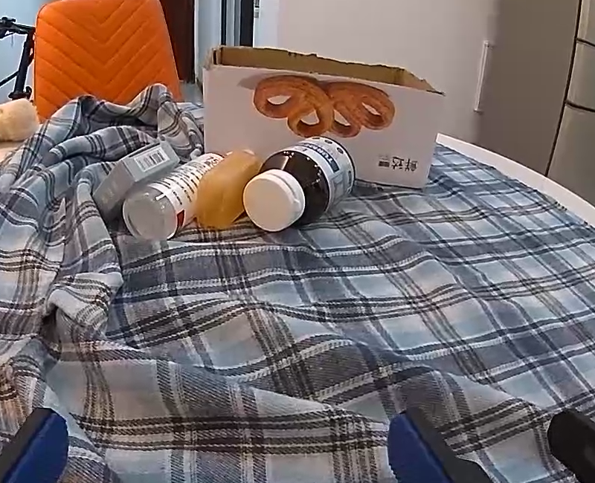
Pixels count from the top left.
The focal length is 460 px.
The small grey box @ (136, 172) and the blue plaid cloth @ (303, 321) sit about 140 mm from each other.
The distance between the camera and the white bottle @ (169, 198) comes out to 276 mm.
Relative to the small grey box @ (136, 172), the orange chair @ (103, 46) is further back by 784 mm.
Depth comparison of the surface at (283, 429) and the white cap @ (272, 201): the farther is the white cap @ (272, 201).
The estimated distance from the white cap @ (272, 201) to the open white cardboard box @ (326, 113) is 127 mm.
Between the blue plaid cloth @ (303, 321) and the surface at (71, 49), the more distant from the lens is the surface at (71, 49).
From the viewpoint of this photo, the open white cardboard box @ (326, 113) is 374 mm away.
